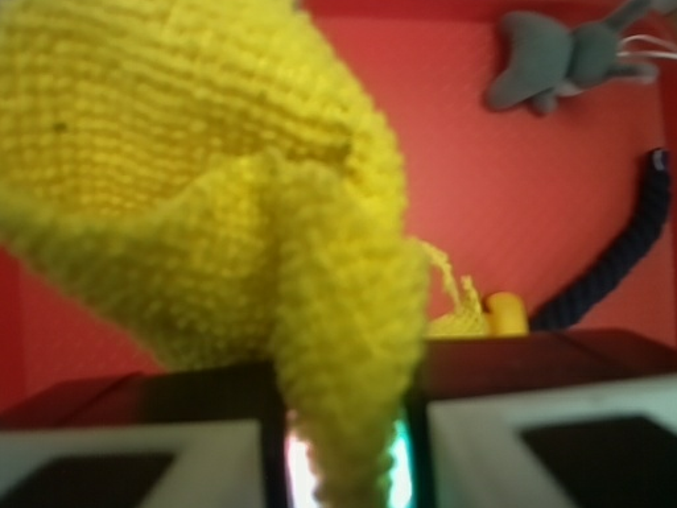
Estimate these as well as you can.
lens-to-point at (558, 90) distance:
9 in
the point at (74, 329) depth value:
9 in
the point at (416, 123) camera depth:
9 in
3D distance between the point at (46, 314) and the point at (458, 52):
10 in
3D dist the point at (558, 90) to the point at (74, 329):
11 in
